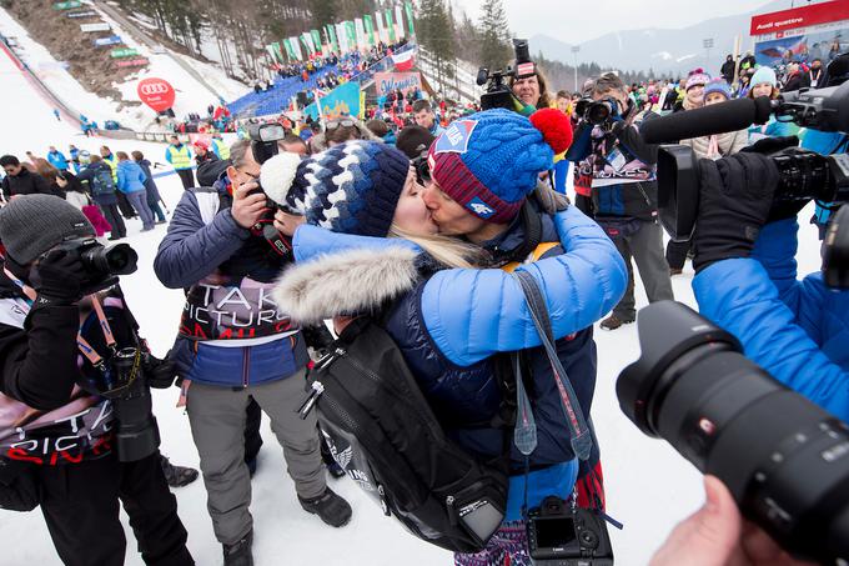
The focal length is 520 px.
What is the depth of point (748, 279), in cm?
75.2
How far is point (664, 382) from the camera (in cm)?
56.7
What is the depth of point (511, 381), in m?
0.89
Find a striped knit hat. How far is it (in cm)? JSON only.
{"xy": [341, 186], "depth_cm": 100.1}
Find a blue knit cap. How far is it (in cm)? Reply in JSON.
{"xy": [490, 163], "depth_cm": 96.8}
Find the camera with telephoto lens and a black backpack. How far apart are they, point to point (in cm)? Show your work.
Camera with telephoto lens: at (787, 160), depth: about 79.3 cm
Black backpack: at (403, 444), depth: about 82.1 cm
Offset in the image plane: about 72.9 cm
Depth offset = 82.1 - 79.3 = 2.8 cm
Straight-line distance = sqrt(offset in the image plane^2 + depth offset^2) = sqrt(72.9^2 + 2.8^2) = 73.0 cm
